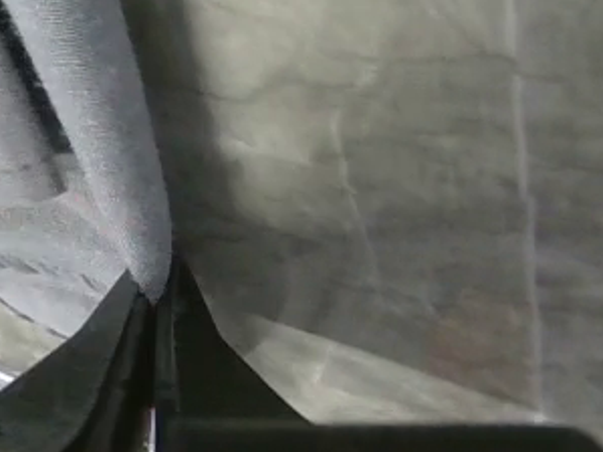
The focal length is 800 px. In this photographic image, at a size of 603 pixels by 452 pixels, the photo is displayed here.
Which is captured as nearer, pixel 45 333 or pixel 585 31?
pixel 585 31

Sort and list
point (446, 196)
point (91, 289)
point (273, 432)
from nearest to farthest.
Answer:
point (273, 432)
point (446, 196)
point (91, 289)

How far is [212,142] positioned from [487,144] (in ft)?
0.130

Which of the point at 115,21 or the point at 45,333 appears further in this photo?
the point at 45,333

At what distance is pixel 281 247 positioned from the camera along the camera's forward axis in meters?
0.125

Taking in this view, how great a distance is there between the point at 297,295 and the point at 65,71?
5.8cm

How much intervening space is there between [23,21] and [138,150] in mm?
23

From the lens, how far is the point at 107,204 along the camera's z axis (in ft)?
0.375

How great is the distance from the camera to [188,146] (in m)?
0.116

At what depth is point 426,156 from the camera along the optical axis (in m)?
0.096

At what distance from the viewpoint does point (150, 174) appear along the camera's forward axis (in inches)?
4.34

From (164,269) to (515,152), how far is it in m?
0.059

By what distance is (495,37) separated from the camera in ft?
0.261

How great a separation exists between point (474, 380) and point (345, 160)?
46 mm

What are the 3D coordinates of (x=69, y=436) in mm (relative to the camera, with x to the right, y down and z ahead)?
(-20, 19, 68)

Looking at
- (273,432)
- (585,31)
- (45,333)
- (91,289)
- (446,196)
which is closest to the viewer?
(273,432)

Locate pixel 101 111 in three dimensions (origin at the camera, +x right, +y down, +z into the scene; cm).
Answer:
(-2.6, -1.5, 9.9)

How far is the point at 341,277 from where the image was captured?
12.4 cm

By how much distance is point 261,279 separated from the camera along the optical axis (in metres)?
0.136

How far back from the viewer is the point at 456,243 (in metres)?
0.106

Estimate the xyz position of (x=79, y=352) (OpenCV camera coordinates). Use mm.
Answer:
(-27, 15, 95)

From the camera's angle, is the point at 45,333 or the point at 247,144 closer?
the point at 247,144

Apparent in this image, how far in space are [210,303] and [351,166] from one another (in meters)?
0.058
